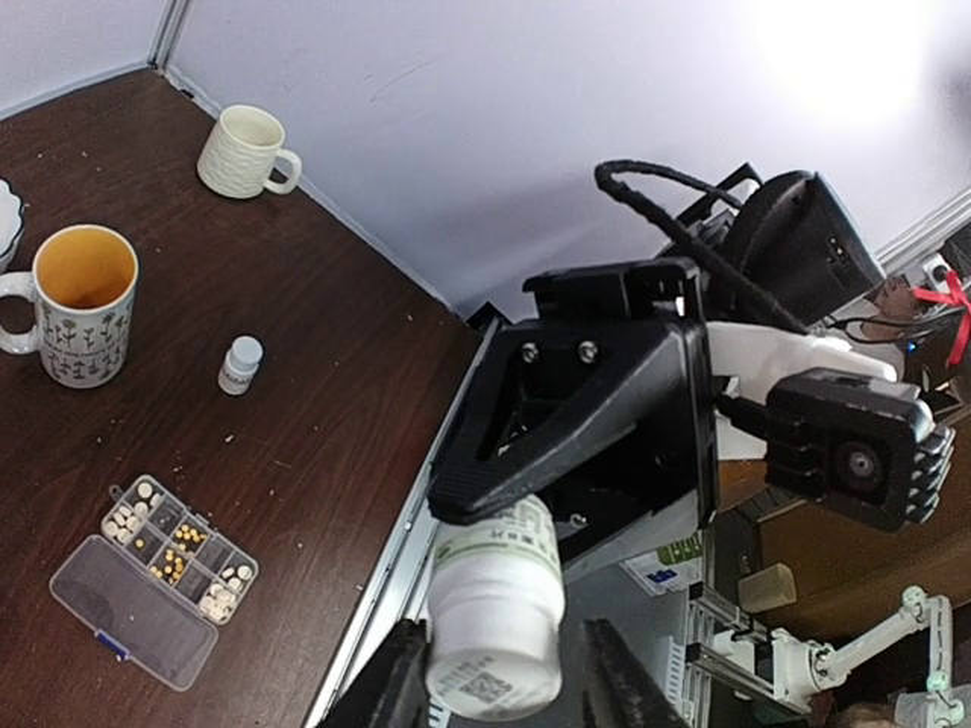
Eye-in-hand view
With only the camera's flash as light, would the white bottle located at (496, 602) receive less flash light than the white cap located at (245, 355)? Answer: No
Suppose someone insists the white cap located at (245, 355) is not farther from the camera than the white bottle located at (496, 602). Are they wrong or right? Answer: Wrong
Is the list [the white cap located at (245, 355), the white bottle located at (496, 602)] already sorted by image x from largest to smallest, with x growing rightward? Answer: No
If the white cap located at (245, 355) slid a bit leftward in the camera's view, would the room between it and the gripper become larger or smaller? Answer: Larger
